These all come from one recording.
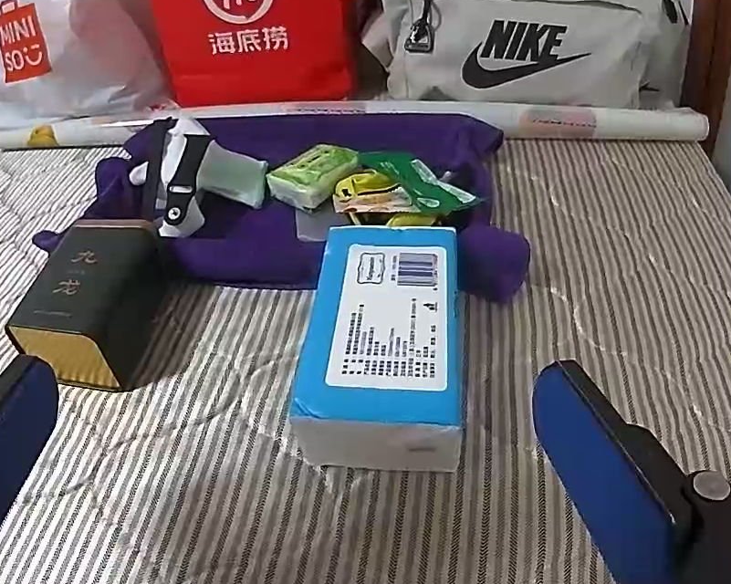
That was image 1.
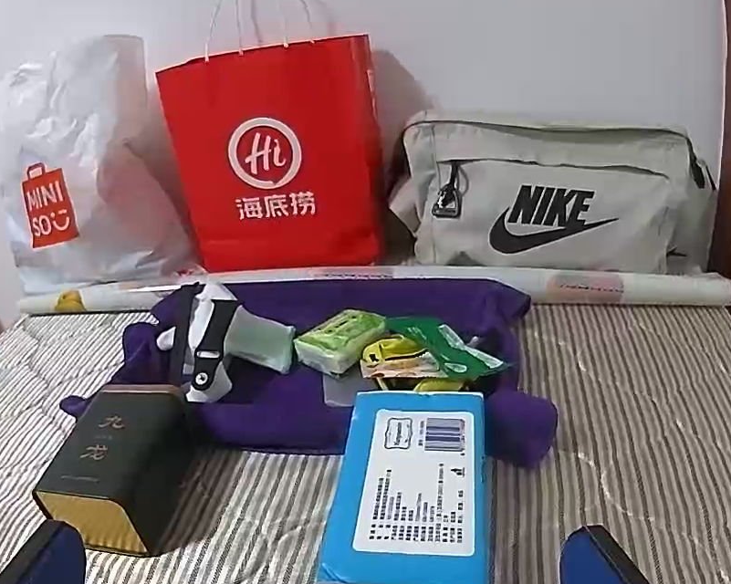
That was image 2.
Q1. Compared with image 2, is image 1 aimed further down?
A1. Yes.

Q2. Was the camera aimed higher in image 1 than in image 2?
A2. No.

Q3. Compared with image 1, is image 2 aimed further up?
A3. Yes.

